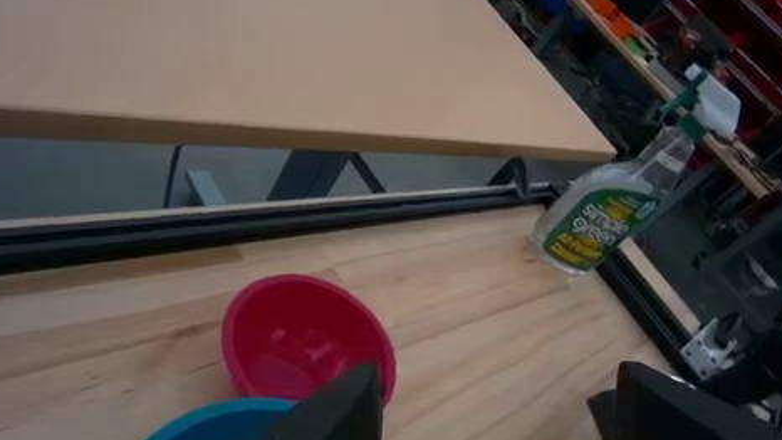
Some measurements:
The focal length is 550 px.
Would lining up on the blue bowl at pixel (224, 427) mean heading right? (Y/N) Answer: N.
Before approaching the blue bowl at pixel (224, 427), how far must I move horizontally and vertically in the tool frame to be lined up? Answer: Move 132 millimetres to the left and 102 millimetres down.
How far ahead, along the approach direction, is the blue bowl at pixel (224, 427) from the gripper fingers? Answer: It's 141 millimetres.
